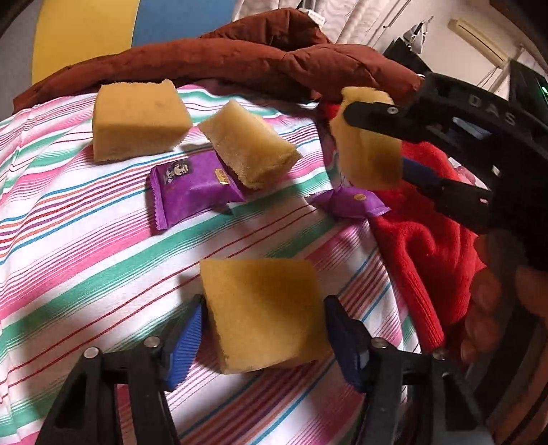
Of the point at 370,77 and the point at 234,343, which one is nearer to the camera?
the point at 234,343

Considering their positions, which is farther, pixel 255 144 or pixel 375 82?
pixel 375 82

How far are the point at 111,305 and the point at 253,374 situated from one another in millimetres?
90

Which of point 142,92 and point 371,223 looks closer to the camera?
point 142,92

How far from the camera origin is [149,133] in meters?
0.139

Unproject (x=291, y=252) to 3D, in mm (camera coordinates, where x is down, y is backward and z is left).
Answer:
(23, -168, -14)

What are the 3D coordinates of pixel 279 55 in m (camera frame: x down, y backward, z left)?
(-0.230, -0.239, -0.010)

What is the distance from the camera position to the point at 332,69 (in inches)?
9.57

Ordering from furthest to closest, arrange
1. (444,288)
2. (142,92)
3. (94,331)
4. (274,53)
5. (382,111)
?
1. (274,53)
2. (444,288)
3. (142,92)
4. (382,111)
5. (94,331)

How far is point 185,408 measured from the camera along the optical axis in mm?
76

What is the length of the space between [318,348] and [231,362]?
4.5 centimetres

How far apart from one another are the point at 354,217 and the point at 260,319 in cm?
14.0

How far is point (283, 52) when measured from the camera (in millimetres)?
243

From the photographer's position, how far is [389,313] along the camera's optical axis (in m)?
0.158

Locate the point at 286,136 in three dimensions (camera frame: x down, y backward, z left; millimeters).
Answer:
(-113, -276, -17)

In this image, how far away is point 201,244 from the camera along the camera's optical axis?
0.140 m

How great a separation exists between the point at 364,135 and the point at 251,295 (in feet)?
0.378

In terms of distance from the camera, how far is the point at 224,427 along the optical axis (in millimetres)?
77

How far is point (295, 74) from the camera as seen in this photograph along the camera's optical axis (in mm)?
257

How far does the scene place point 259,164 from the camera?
0.507ft

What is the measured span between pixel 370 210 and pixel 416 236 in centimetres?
5.4

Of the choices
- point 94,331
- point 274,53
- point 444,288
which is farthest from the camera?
point 274,53

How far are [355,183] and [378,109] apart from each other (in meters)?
0.052
